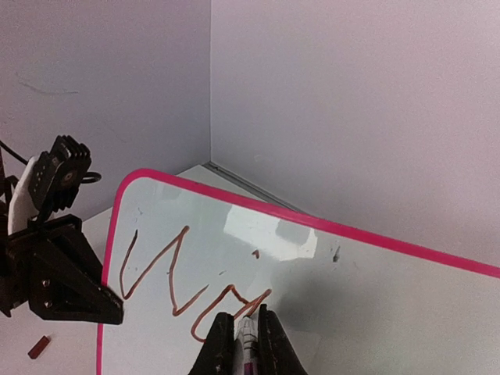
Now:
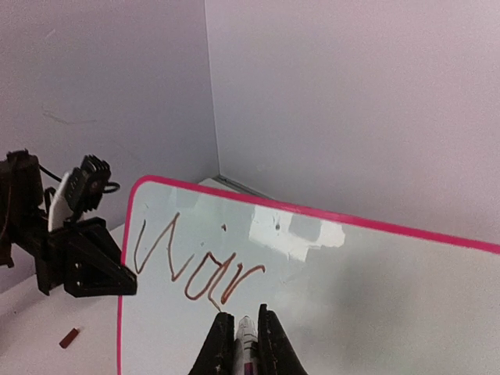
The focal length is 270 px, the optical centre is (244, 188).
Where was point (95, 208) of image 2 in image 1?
[69, 206]
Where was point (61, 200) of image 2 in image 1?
[24, 195]
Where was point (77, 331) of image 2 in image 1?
[48, 339]
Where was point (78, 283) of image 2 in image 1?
[46, 304]
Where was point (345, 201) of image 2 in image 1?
[351, 203]
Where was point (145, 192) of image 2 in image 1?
[137, 191]
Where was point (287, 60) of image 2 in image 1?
[302, 43]
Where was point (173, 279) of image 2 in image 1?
[174, 312]
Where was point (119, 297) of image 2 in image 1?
[100, 325]
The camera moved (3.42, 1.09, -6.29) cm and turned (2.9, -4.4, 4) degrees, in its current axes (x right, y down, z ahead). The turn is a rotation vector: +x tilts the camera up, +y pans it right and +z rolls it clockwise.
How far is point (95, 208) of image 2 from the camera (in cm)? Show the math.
Same point in image 1: (69, 206)
Lens distortion: too large to triangulate
Estimated depth ≈ 25.5 cm
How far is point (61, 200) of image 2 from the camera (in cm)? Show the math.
Same point in image 1: (24, 195)
Lens distortion: too large to triangulate
Estimated depth ≈ 22.8 cm
